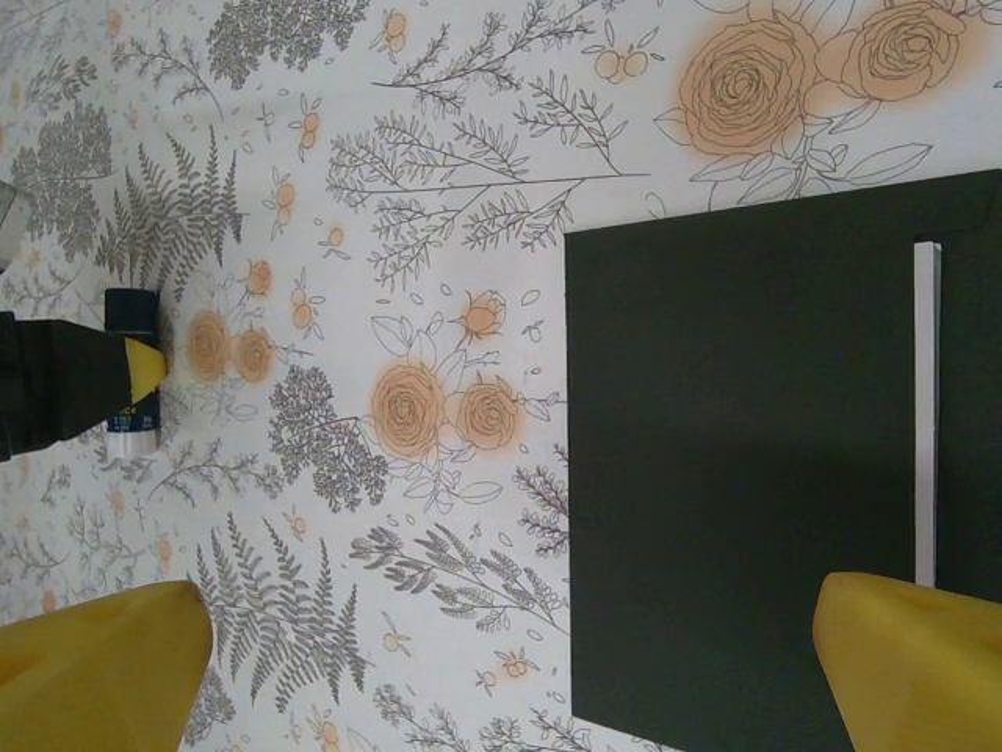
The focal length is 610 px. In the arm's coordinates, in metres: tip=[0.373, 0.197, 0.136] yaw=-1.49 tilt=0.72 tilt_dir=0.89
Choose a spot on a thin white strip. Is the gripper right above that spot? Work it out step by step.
Thin white strip: pixel (926, 409)
Spot straight below the gripper: (709, 495)
Gap right in the picture ≈ 0.058 m
Gap up in the picture ≈ 0.026 m
Picture right, in the arm's axes = (cos(yaw), sin(yaw)) = (cos(-1.49), sin(-1.49)) = (0.081, -0.997)
Picture up, in the arm's axes = (-sin(yaw), cos(yaw)) = (0.997, 0.081)
Move = gap right × picture right + gap up × picture up = 0.058 × (0.081, -0.997) + 0.026 × (0.997, 0.081) = (0.031, -0.056) m
Goal = tip + move = (0.373, 0.197) + (0.031, -0.056) = (0.404, 0.141) m
Distance to move = √(0.031² + (-0.056)²) = 0.064 m
Lined up (within 0.02 m)? 0.064 ≥ 0.02, so no
